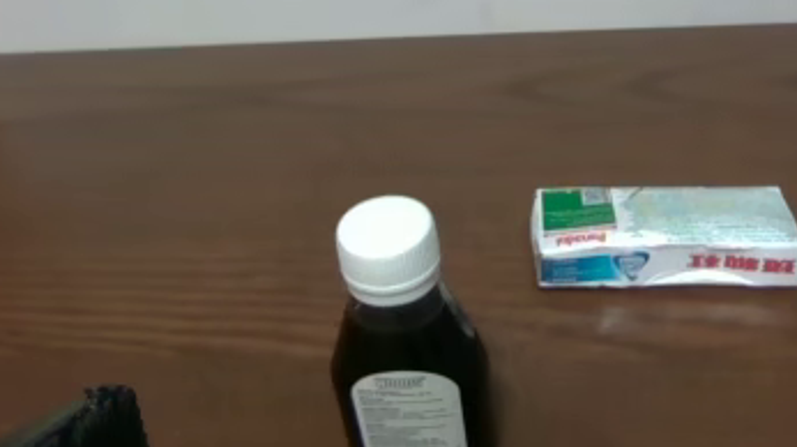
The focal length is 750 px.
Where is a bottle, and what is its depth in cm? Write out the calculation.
Position in the image: (408, 355)
Endpoints: (334, 351), (479, 338)
Size in the image = sqrt((479 - 334)^2 + (351 - 338)^2) = 146 px
Actual size ≈ 4.7 cm
Depth = focal length * actual size / size in the image = 750 * 4.7 / 146 = 24.1 cm
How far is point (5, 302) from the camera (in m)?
0.375
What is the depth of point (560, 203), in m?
0.357
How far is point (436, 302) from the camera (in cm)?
23.4
